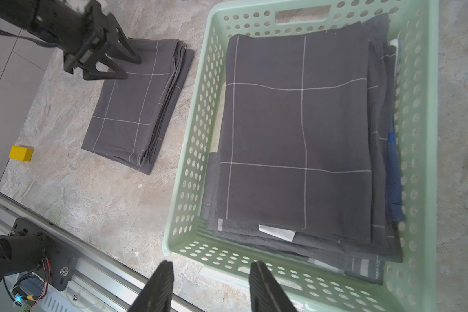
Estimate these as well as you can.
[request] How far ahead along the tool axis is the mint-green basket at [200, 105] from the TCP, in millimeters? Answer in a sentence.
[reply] Ignoring sideways offset, the mint-green basket at [200, 105] is ahead of the fingertips along the gripper's axis by 214 mm.
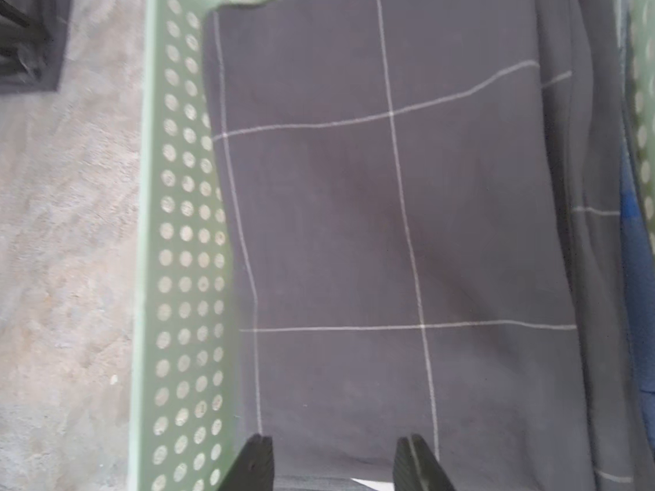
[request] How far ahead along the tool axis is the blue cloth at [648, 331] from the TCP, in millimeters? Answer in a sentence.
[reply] Ignoring sideways offset, the blue cloth at [648, 331] is ahead of the fingertips along the gripper's axis by 53 mm.
